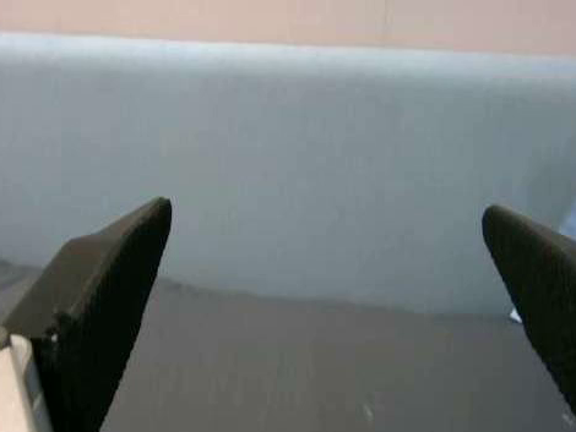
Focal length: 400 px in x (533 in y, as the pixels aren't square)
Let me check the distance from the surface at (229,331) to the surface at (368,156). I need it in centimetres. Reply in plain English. The distance from the surface at (229,331) to the surface at (368,156) is 34.9 centimetres.
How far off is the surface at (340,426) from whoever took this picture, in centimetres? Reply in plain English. The surface at (340,426) is at a depth of 50.4 centimetres.
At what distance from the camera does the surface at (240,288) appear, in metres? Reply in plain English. Measured from the camera, the surface at (240,288) is 0.834 metres away.
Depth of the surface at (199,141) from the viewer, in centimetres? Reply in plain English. From the viewpoint of this photo, the surface at (199,141) is 78.5 centimetres away.
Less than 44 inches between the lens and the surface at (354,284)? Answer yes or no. yes
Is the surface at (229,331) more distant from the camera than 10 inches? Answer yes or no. yes
